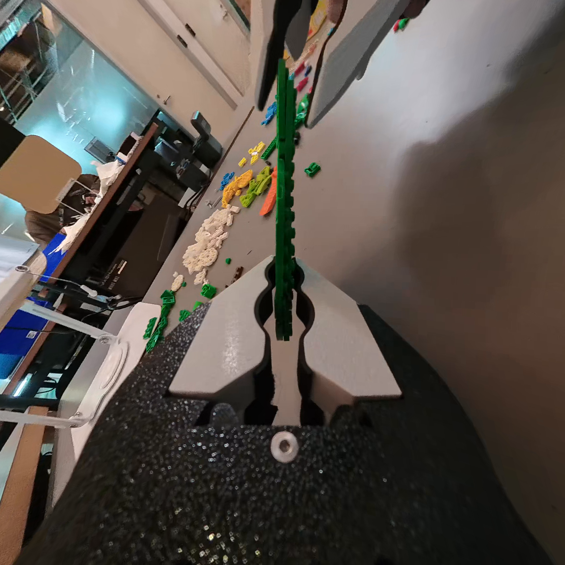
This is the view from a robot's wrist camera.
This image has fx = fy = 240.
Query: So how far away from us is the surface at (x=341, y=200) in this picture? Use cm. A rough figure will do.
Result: approx. 21 cm
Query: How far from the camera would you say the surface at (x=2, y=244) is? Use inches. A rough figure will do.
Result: approx. 14 in
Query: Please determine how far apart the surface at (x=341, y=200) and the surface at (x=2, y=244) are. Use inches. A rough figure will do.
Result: approx. 20 in
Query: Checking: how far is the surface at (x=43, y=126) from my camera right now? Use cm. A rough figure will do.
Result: approx. 275 cm
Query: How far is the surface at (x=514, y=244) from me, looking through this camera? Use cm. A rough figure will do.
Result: approx. 11 cm
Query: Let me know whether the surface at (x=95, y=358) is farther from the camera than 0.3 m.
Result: yes
